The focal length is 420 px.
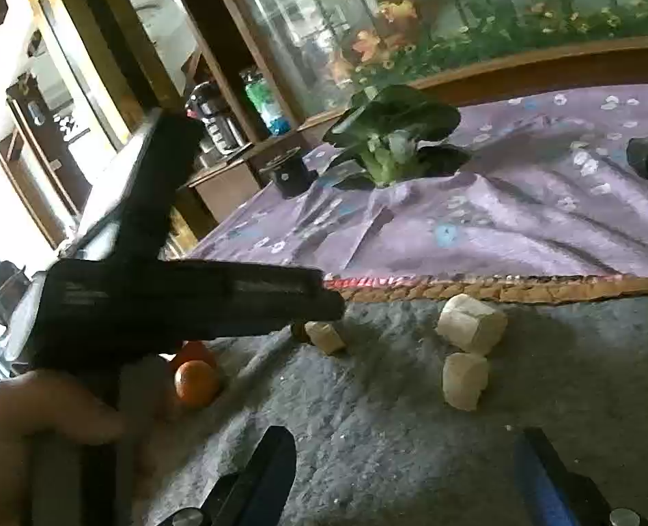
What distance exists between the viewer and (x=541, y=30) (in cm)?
100.4

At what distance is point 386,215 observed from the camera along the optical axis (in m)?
0.41

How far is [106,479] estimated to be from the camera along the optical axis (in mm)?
132

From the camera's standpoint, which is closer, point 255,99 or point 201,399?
point 201,399

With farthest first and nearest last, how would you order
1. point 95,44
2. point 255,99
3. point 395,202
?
point 95,44 > point 255,99 > point 395,202

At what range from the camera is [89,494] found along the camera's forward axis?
12.4 cm

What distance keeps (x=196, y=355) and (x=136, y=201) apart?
0.19 meters

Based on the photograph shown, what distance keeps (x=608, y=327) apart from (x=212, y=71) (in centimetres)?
185.5

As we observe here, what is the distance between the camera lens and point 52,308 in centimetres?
11.4

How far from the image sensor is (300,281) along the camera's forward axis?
0.18 meters

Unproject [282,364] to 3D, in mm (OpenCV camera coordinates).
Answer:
(-30, 69, 283)

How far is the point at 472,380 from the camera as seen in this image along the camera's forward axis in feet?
0.57

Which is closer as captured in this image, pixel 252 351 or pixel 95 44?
pixel 252 351

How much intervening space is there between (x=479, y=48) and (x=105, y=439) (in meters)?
1.38

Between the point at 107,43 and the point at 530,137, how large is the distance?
95.04 inches

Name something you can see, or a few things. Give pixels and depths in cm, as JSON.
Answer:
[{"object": "grey felt mat", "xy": [463, 492], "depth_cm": 14.5}]

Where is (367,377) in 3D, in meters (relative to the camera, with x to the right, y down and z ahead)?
(0.024, 0.065, 0.231)

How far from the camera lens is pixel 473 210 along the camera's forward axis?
342 millimetres
